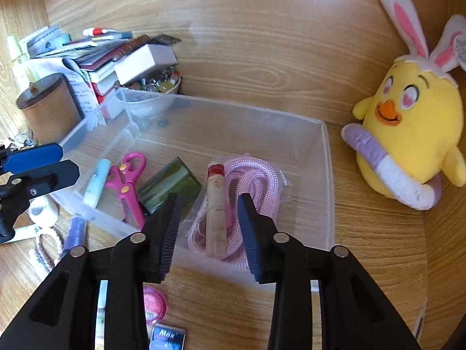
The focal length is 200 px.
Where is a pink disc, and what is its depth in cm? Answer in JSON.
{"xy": [155, 303], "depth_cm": 12.8}
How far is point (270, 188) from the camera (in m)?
0.188
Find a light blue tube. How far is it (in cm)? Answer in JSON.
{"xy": [98, 181], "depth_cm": 20.1}
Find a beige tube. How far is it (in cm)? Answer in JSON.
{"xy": [216, 214], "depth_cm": 15.1}
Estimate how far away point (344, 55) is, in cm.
21.5
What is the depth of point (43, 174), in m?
0.099
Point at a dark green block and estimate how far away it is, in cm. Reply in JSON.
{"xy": [168, 185], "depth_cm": 17.2}
